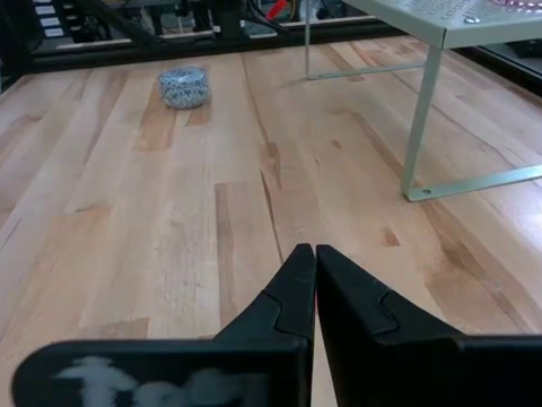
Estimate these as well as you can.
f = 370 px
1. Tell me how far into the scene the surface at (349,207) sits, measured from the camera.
about 11.9 in
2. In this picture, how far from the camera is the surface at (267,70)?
about 22.8 in
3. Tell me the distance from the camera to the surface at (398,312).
about 2.6 in
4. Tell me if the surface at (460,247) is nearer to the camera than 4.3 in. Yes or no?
no
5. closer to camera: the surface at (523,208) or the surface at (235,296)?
the surface at (235,296)
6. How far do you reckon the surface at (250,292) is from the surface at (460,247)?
about 6.0 in
